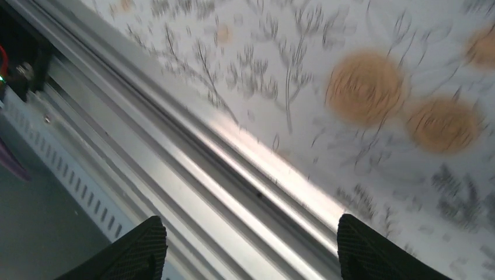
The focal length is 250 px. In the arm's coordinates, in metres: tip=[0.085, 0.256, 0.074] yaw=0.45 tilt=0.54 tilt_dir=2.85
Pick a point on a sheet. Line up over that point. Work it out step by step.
Sheet: pixel (353, 80)
Going straight down, the gripper lands at: (299, 187)
Offset right in the image ≈ 0.030 m
Offset up in the image ≈ 0.063 m
Image right, in the arm's axes = (cos(yaw), sin(yaw)) = (cos(0.45), sin(0.45)) = (0.900, 0.435)
Image up, in the arm's axes = (-sin(yaw), cos(yaw)) = (-0.435, 0.900)
Move = offset right × image right + offset up × image up = 0.030 × (0.900, 0.435) + 0.063 × (-0.435, 0.900) = (0.000, 0.070) m
New position = tip + move = (0.085, 0.256) + (0.000, 0.070) = (0.085, 0.326) m
Distance to move = √(0.000² + 0.070²) = 0.070 m
Already lined up (within 0.02 m)? 0.070 ≥ 0.02, so no
